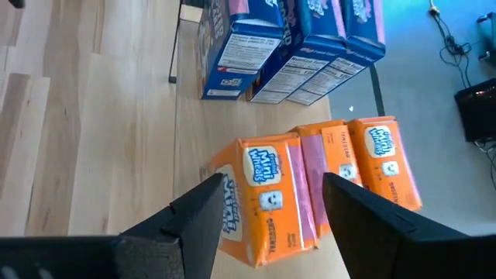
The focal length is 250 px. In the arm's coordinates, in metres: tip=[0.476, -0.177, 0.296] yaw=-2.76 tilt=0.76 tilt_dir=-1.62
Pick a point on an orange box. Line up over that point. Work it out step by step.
Orange box: at (267, 232)
Where the gripper would land: (250, 190)
Offset right in the picture ≈ 0.011 m
Offset up in the picture ≈ -0.022 m
Picture right, in the arm's axes = (cos(yaw), sin(yaw)) = (cos(-2.76), sin(-2.76)) = (-0.928, -0.372)
Picture up, in the arm's axes = (-sin(yaw), cos(yaw)) = (0.372, -0.928)
Move = offset right × picture right + offset up × picture up = 0.011 × (-0.928, -0.372) + (-0.022) × (0.372, -0.928) = (-0.018, 0.016) m
Goal = tip + move = (0.476, -0.177) + (-0.018, 0.016) = (0.458, -0.161) m
Length of the move = √((-0.018)² + 0.016²) = 0.024 m
Already lined up (within 0.02 m)? 0.024 ≥ 0.02, so no
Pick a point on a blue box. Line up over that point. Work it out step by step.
Blue box: at (364, 32)
Where the gripper would land: (250, 190)
Offset right in the picture ≈ 0.099 m
Offset up in the picture ≈ 0.135 m
Picture right, in the arm's axes = (cos(yaw), sin(yaw)) = (cos(-2.76), sin(-2.76)) = (-0.928, -0.372)
Picture up, in the arm's axes = (-sin(yaw), cos(yaw)) = (0.372, -0.928)
Move = offset right × picture right + offset up × picture up = 0.099 × (-0.928, -0.372) + 0.135 × (0.372, -0.928) = (-0.042, -0.162) m
Goal = tip + move = (0.476, -0.177) + (-0.042, -0.162) = (0.434, -0.339) m
Length of the move = √((-0.042)² + (-0.162)²) = 0.167 m
Already lined up (within 0.02 m)? 0.167 ≥ 0.02, so no
